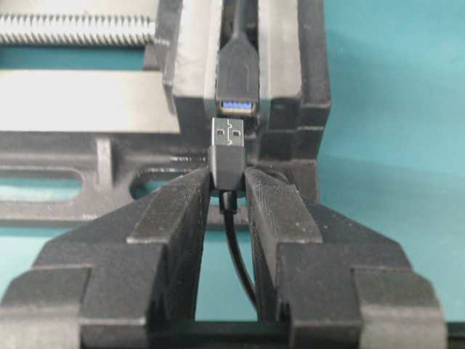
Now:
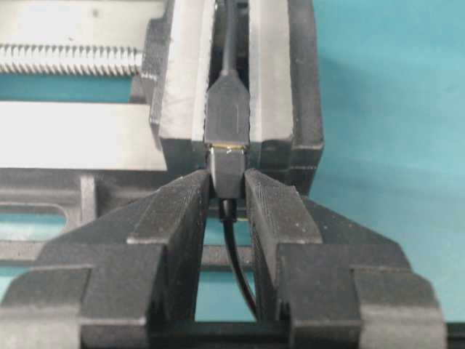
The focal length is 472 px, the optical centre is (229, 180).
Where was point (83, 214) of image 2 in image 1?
[99, 177]
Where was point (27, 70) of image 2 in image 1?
[46, 40]
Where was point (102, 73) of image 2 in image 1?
[117, 42]
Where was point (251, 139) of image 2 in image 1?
[261, 97]
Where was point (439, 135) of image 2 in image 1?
[446, 103]
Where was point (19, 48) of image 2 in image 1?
[37, 18]
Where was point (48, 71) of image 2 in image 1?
[65, 40]
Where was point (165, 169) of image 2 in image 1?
[178, 131]
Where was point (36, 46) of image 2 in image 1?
[54, 17]
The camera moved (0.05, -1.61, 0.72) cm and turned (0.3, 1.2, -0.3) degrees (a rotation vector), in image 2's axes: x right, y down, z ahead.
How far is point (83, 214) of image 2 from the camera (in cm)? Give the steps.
Match in image 1: (99, 177)
Lens distortion: small
Without the rotation = (99, 177) rotated by (-0.3, -1.2, 0.3) degrees = (88, 179)
Parallax in y = 179 - 214 = -35 px
Pixels from centre = 179 - 180 = -1 px
Depth = (focal length · move down - pixels from centre · move ahead) / parallax = (472 · (-1.61) - (-1) · 0.72) / (-35) = (-759.92 - (-0.72)) / (-35) = -759.2 / (-35) = 21.7 cm
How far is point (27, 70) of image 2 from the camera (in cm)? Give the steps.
Match in image 1: (46, 40)
Lens distortion: small
Without the rotation = (46, 40) rotated by (-0.3, -1.2, 0.3) degrees = (36, 41)
Parallax in y = 41 - 70 = -29 px
Pixels from centre = 41 - 180 = -139 px
Depth = (focal length · move down - pixels from centre · move ahead) / parallax = (472 · (-1.61) - (-139) · 0.72) / (-29) = (-759.92 - (-100.08)) / (-29) = -659.84 / (-29) = 22.8 cm
